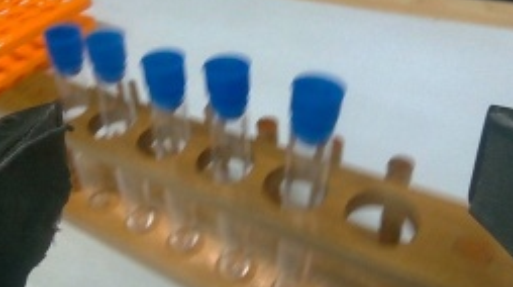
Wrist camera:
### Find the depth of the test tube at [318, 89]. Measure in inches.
5.2 in

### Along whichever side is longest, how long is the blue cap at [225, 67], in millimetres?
22 mm

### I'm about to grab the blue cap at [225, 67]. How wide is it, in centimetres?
1.4 cm

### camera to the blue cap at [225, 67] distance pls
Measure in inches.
5.8 in

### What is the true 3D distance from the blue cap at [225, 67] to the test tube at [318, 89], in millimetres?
33 mm

